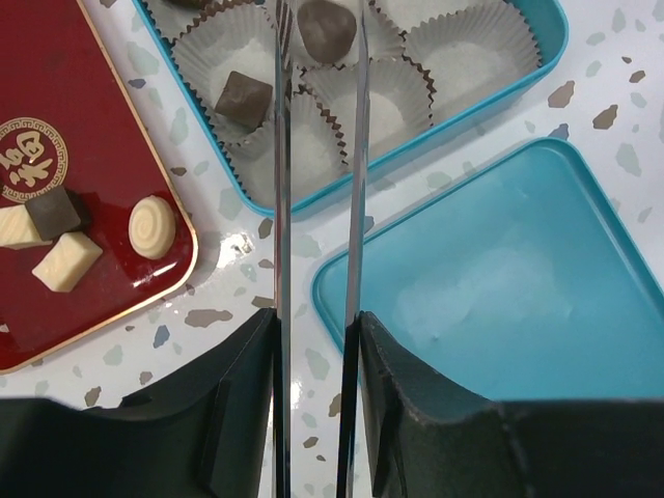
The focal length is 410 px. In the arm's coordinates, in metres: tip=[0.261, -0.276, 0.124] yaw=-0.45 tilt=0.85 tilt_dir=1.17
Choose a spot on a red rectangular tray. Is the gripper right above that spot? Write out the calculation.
Red rectangular tray: pixel (67, 113)
Spot straight below the gripper: (333, 293)
Gap right in the image ≈ -0.172 m
Gap up in the image ≈ 0.115 m
Image right, in the arm's axes = (cos(yaw), sin(yaw)) = (cos(-0.45), sin(-0.45)) = (0.900, -0.435)
Image up, in the arm's axes = (-sin(yaw), cos(yaw)) = (0.435, 0.900)
Move = gap right × image right + gap up × image up = -0.172 × (0.900, -0.435) + 0.115 × (0.435, 0.900) = (-0.105, 0.178) m
New position = tip + move = (0.261, -0.276) + (-0.105, 0.178) = (0.156, -0.098) m
Length of the move = √((-0.105)² + 0.178²) = 0.207 m
Lined up (within 0.02 m)? 0.207 ≥ 0.02, so no
